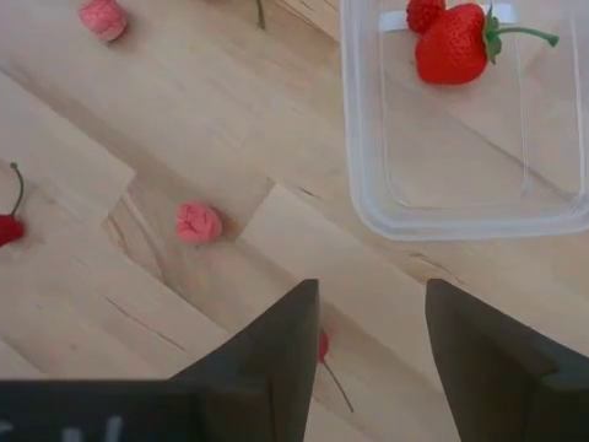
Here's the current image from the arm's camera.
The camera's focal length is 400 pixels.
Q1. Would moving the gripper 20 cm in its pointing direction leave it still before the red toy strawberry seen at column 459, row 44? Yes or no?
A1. no

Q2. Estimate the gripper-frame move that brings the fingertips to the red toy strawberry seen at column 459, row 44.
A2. right: 0.051 m / up: 0.070 m / forward: 0.133 m

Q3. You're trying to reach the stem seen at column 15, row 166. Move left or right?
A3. left

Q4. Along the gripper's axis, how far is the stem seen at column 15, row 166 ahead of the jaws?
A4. 0.162 m

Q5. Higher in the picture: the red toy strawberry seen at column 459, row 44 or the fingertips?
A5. the red toy strawberry seen at column 459, row 44

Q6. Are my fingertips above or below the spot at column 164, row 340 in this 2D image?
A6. above

